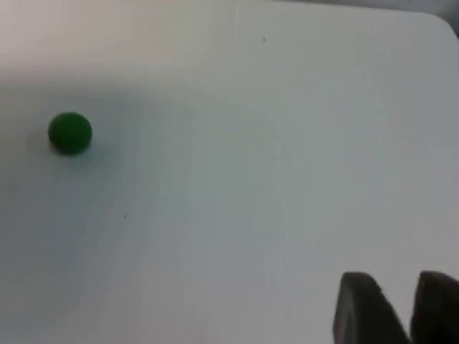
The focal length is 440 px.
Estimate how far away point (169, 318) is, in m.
0.366
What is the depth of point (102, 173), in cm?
45.0
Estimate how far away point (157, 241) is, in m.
0.406
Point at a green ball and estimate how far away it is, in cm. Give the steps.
Location: (69, 130)
Edges: (70, 112), (70, 154)
Span in the image = 154 − 112 = 42 px
Real span ≈ 4.3 cm
Distance = focal length × real span / span in the image = 440 × 4.3 / 42 = 45.0 cm
